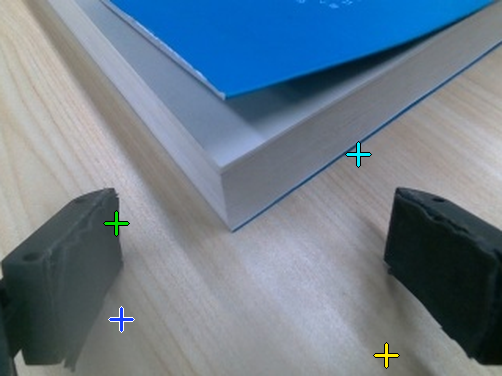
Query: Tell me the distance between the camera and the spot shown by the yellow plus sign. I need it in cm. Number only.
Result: 9.5
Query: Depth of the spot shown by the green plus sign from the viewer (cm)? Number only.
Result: 8.5
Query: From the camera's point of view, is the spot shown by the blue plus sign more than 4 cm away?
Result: Yes.
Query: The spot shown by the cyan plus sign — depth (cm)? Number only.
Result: 12.6
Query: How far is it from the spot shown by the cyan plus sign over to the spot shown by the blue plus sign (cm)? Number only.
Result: 9.6
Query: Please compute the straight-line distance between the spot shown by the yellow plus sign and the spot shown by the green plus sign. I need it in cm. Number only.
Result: 8.0
